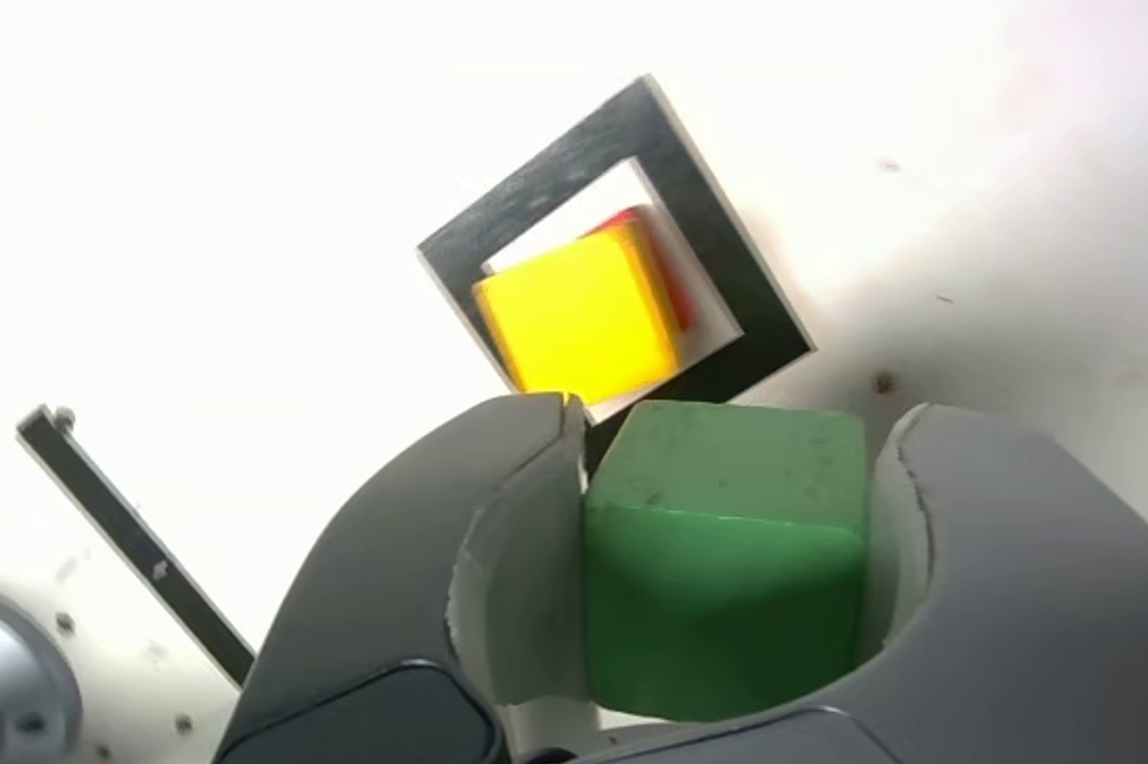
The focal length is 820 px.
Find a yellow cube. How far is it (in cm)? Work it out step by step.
Pixel: (581, 325)
Opposite edges: (553, 249), (612, 397)
Size in pixels = √((612 - 553)² + (397 - 249)²) = 159 px
Real size ≈ 4.0 cm
Depth = focal length · real size / size in pixels = 820 · 4.0 / 159 = 20.6 cm
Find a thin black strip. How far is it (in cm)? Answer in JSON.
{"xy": [51, 446], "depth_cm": 33.9}
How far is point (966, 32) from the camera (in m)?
0.242
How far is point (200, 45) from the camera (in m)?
0.276
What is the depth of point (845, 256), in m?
0.268
